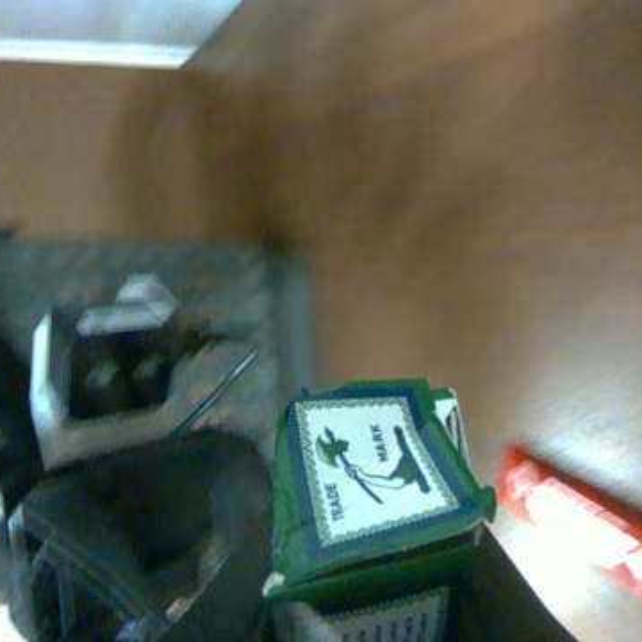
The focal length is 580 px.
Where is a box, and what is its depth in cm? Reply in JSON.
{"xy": [382, 505], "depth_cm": 7.1}
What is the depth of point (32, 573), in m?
0.20
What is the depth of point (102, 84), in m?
0.81
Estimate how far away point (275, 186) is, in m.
0.62
